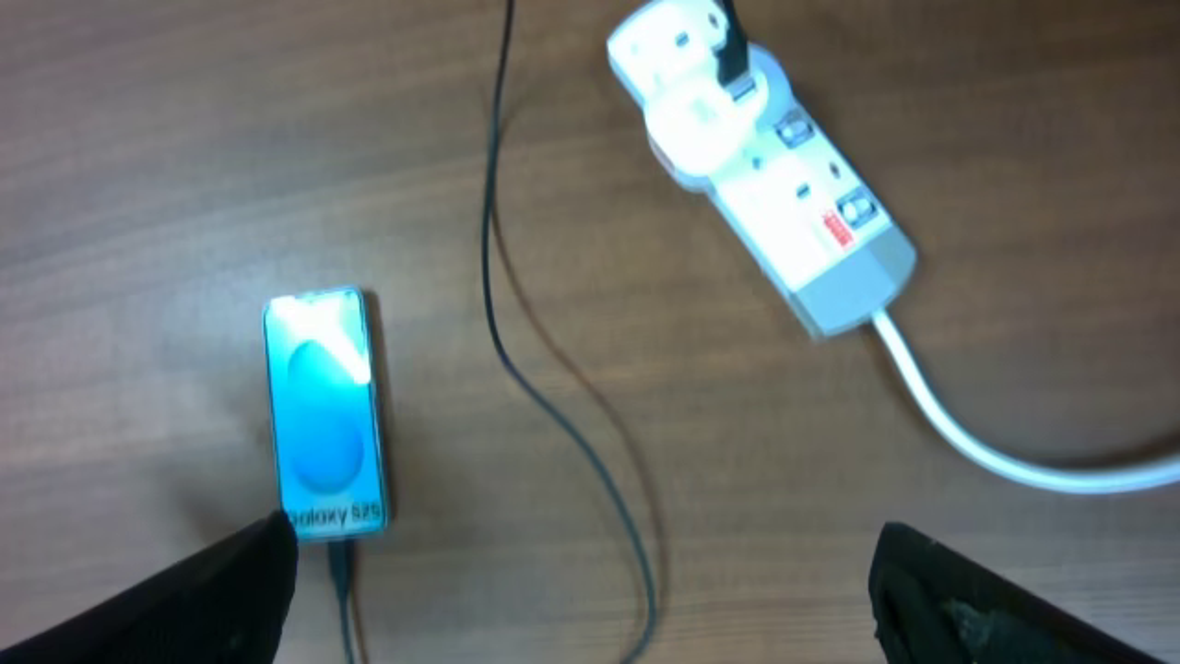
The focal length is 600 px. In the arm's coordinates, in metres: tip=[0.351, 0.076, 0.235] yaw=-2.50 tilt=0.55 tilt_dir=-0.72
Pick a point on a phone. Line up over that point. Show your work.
Phone: at (325, 412)
Where the gripper would land: (641, 437)
Error right in the image ≈ -0.191 m
Error up in the image ≈ 0.012 m
Image right, in the arm's axes = (cos(yaw), sin(yaw)) = (cos(-2.50), sin(-2.50)) = (-0.801, -0.598)
Image up, in the arm's axes = (-sin(yaw), cos(yaw)) = (0.598, -0.801)
Move = error right × image right + error up × image up = -0.191 × (-0.801, -0.598) + 0.012 × (0.598, -0.801) = (0.160, 0.105) m
Target = tip + move = (0.351, 0.076) + (0.160, 0.105) = (0.511, 0.181) m
Distance to move = √(0.160² + 0.105²) = 0.191 m
Lined up already (within 0.02 m)? 0.191 ≥ 0.02, so no
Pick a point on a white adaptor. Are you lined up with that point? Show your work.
White adaptor: at (743, 148)
Where the gripper would land: (641, 437)
Error right in the image ≈ 0.053 m
Error up in the image ≈ 0.146 m
Image right, in the arm's axes = (cos(yaw), sin(yaw)) = (cos(-2.50), sin(-2.50)) = (-0.801, -0.598)
Image up, in the arm's axes = (-sin(yaw), cos(yaw)) = (0.598, -0.801)
Move = error right × image right + error up × image up = 0.053 × (-0.801, -0.598) + 0.146 × (0.598, -0.801) = (0.045, -0.149) m
Target = tip + move = (0.351, 0.076) + (0.045, -0.149) = (0.396, -0.073) m
Distance to move = √(0.045² + (-0.149)²) = 0.156 m
Lined up (within 0.02 m)? 0.156 ≥ 0.02, so no
